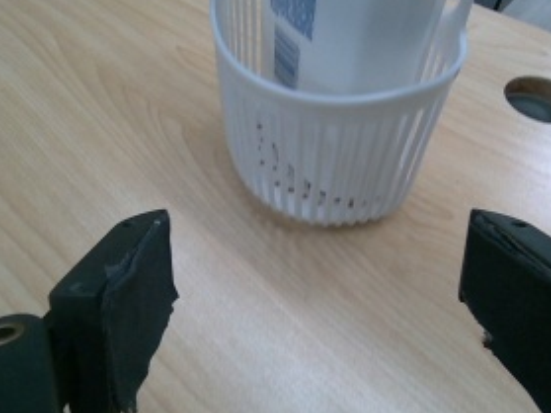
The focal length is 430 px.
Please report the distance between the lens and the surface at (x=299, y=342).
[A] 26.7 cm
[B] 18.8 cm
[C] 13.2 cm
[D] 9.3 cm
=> B
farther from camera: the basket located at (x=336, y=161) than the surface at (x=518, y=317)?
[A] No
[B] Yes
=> B
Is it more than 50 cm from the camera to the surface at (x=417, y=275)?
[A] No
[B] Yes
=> A
